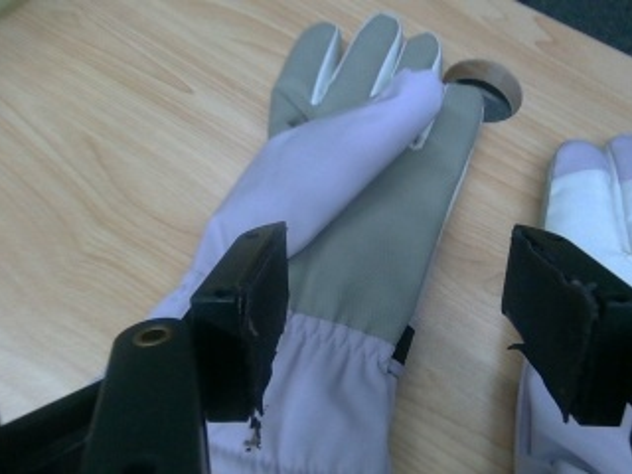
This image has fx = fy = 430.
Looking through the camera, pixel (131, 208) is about 23 centimetres away.
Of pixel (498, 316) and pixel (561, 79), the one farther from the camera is pixel (561, 79).
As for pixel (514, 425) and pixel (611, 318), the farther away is pixel (514, 425).
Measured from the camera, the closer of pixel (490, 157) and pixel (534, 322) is pixel (534, 322).
